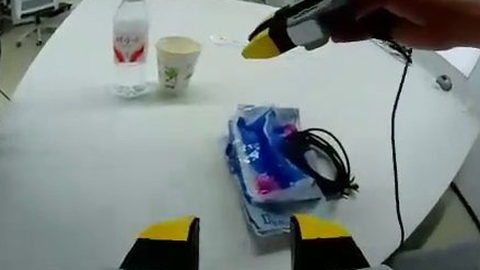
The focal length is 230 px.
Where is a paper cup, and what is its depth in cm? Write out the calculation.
Location: (177, 68)
Opposite edges: (157, 58), (194, 71)
Span in the image = √((194 − 157)² + (71 − 58)²) = 39 px
True span ≈ 6.0 cm
Distance from the camera = focal length × true span / span in the image = 230 × 6.0 / 39 = 35.4 cm
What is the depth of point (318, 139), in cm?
35.9
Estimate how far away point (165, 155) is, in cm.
27.6
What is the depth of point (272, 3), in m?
3.176
